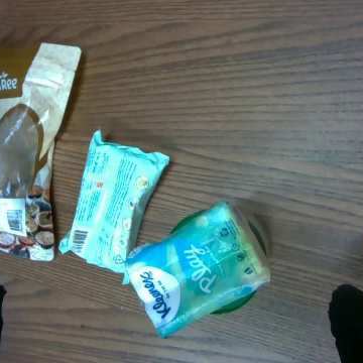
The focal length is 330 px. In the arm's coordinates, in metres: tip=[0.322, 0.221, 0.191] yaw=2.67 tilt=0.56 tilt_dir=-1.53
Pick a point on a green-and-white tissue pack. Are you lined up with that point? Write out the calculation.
Green-and-white tissue pack: pixel (203, 266)
Going straight down, the gripper lands at: (222, 252)
Offset right in the image ≈ -0.010 m
Offset up in the image ≈ -0.009 m
Image right, in the arm's axes = (cos(yaw), sin(yaw)) = (cos(2.67), sin(2.67)) = (-0.891, 0.454)
Image up, in the arm's axes = (-sin(yaw), cos(yaw)) = (-0.454, -0.891)
Move = offset right · image right + offset up · image up = -0.010 · (-0.891, 0.454) + (-0.009) · (-0.454, -0.891) = (0.013, 0.003) m
New position = tip + move = (0.322, 0.221) + (0.013, 0.003) = (0.335, 0.224) m
Length of the move = √(0.013² + 0.003²) = 0.013 m
Lined up (within 0.02 m)? 0.013 < 0.02, so yes
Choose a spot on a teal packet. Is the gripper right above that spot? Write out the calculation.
Teal packet: pixel (112, 197)
Going straight down, the gripper lands at: (222, 252)
Offset right in the image ≈ -0.114 m
Offset up in the image ≈ 0.030 m
Image right, in the arm's axes = (cos(yaw), sin(yaw)) = (cos(2.67), sin(2.67)) = (-0.891, 0.454)
Image up, in the arm's axes = (-sin(yaw), cos(yaw)) = (-0.454, -0.891)
Move = offset right · image right + offset up · image up = -0.114 · (-0.891, 0.454) + 0.030 · (-0.454, -0.891) = (0.088, -0.078) m
New position = tip + move = (0.322, 0.221) + (0.088, -0.078) = (0.410, 0.143) m
Length of the move = √(0.088² + (-0.078)²) = 0.118 m
Lined up (within 0.02 m)? 0.118 ≥ 0.02, so no
